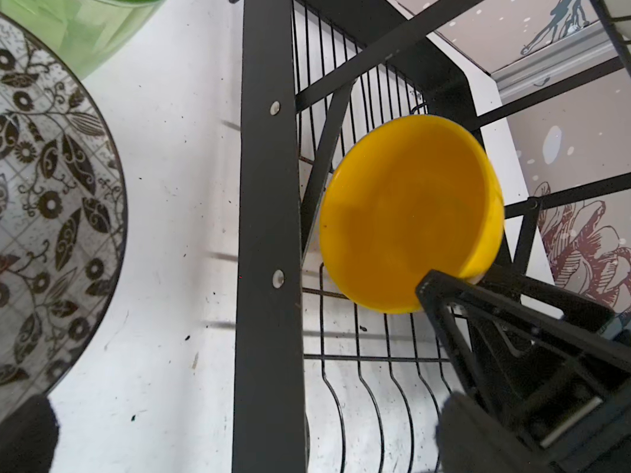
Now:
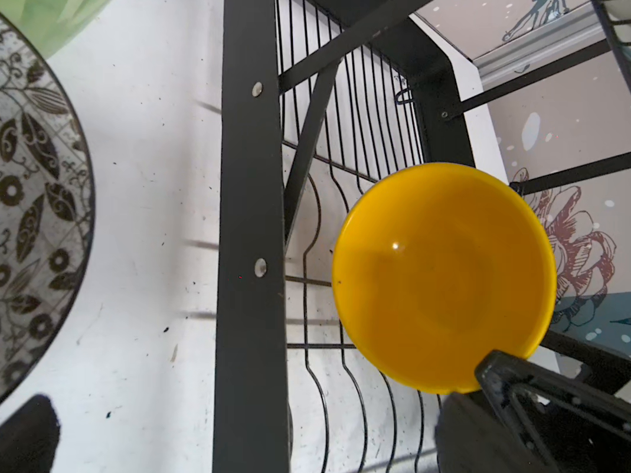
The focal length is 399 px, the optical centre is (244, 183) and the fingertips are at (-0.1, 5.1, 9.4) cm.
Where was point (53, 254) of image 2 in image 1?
[89, 263]
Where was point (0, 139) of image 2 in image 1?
[42, 157]
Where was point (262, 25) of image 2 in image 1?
[280, 46]
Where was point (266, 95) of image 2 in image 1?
[283, 114]
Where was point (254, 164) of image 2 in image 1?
[271, 178]
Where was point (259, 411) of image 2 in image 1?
[276, 418]
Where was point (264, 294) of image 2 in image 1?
[281, 304]
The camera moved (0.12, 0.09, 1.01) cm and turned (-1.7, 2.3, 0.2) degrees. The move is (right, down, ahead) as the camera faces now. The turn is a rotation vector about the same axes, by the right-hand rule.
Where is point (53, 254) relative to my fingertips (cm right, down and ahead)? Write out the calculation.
Same point in image 1: (89, 263)
Lens distortion: small
Corrected for the turn = (89, 263) rotated by (1.7, -2.3, -0.2) degrees = (71, 253)
Shift in x = 71 - 53 = 18 px
Pixels from centre = 71 - 244 = -173 px
Depth = (focal length × move right - pixels from centre × move ahead) / shift = (399 × 0.12 - (-173) × 1.01) / 18 = (47.88 - (-174.73)) / 18 = 222.61 / 18 = 12.4 cm
Right of the camera = (x - centre x) × depth / focal length = (53 - 244) × 12.4 / 399 = -5.9 cm
Down from the camera = (y - centre y) × depth / focal length = (254 - 183) × 12.4 / 399 = 2.2 cm
From the fingertips = (right, down, depth) - fingertips = (-5.9, 2.2, 12.4) - (-0.1, 5.1, 9.4) = (-5.8, -2.9, 3.0) cm
If I closed now, would that point be between the fingertips? no
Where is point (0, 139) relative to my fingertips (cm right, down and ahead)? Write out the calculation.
Same point in image 1: (42, 157)
Lens distortion: small
Corrected for the turn = (42, 157) rotated by (1.7, -2.3, -0.2) degrees = (21, 145)
Shift in x = 21 - 0 = 21 px
Pixels from centre = 21 - 244 = -223 px
Depth = (focal length × move right - pixels from centre × move ahead) / shift = (399 × 0.12 - (-223) × 1.01) / 21 = (47.88 - (-225.23)) / 21 = 273.11 / 21 = 13.0 cm
Right of the camera = (x - centre x) × depth / focal length = (0 - 244) × 13.0 / 399 = -7.9 cm
Down from the camera = (y - centre y) × depth / focal length = (139 - 183) × 13.0 / 399 = -1.4 cm
From the fingertips = (right, down, depth) - fingertips = (-7.9, -1.4, 13.0) - (-0.1, 5.1, 9.4) = (-7.8, -6.5, 3.6) cm
If I closed now, would that point be between the fingertips? no
